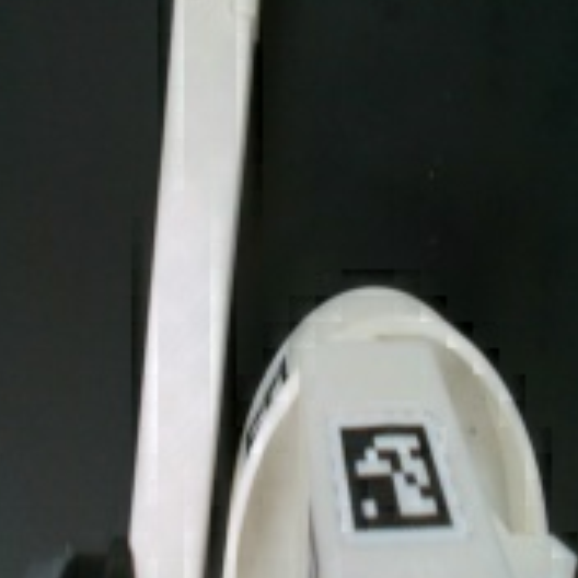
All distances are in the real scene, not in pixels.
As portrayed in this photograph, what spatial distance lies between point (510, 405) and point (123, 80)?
13.4 centimetres

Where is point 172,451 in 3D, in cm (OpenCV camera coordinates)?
(-3.3, 2.6, 14.8)

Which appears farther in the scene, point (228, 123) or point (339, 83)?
point (339, 83)

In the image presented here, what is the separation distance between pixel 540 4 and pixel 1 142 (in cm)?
17.7

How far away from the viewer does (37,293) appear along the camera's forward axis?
173mm

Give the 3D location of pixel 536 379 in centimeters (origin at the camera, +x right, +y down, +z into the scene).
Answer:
(8.9, 1.8, 18.2)

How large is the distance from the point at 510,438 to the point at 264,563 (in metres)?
0.080

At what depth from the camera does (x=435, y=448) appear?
11.2 centimetres

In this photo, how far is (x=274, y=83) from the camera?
0.171 meters

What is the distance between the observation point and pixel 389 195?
0.175 meters

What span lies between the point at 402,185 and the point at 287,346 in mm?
50

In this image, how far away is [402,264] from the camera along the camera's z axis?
0.177 metres

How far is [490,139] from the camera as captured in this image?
0.175 m

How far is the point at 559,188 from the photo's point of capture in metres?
0.177

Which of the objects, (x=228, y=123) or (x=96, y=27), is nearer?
(x=228, y=123)

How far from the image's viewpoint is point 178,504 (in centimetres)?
14.9

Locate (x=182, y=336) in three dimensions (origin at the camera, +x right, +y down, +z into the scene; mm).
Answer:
(-29, 7, 145)

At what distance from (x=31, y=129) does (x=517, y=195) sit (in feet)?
0.526

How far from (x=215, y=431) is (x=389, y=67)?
88mm

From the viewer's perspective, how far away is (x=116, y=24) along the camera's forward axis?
168 millimetres

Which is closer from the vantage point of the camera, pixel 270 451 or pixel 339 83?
pixel 270 451
